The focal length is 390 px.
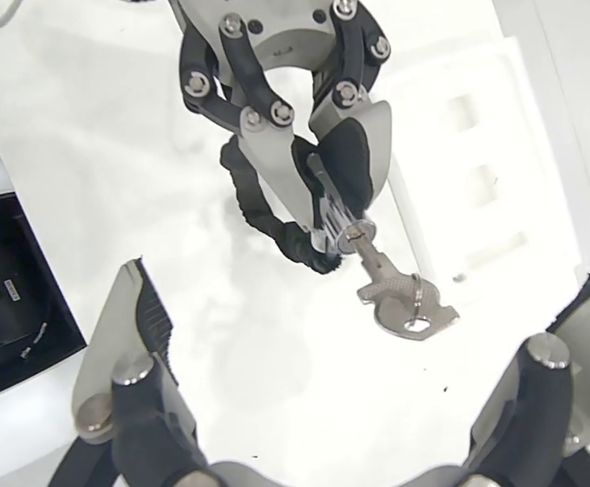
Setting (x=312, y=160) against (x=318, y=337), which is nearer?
(x=312, y=160)

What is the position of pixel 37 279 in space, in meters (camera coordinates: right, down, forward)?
(-0.463, 0.063, 0.753)

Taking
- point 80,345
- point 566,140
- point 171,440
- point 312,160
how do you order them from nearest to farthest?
point 171,440, point 312,160, point 80,345, point 566,140

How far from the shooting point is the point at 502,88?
431 millimetres

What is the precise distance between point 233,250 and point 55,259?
17.8 centimetres

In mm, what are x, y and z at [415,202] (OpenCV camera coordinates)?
(136, -48, 429)

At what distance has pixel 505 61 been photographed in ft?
1.40

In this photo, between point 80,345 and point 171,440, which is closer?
point 171,440

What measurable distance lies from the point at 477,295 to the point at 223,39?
1.360 ft

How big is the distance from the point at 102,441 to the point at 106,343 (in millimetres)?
24

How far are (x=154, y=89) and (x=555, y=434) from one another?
46.0cm

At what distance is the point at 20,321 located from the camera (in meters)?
0.74

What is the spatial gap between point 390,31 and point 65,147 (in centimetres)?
37.9

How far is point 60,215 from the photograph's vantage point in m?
0.43

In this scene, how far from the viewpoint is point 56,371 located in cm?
66.0

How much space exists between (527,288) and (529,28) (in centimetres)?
105.8

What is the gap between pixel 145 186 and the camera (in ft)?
1.43

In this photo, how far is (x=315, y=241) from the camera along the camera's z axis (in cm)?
16.9

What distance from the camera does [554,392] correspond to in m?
0.07

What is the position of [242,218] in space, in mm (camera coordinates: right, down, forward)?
(-59, -29, 446)

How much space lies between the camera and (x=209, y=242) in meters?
0.45

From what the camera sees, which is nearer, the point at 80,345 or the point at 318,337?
the point at 318,337

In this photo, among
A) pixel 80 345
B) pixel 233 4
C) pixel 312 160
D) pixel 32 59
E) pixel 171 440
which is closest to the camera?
pixel 171 440
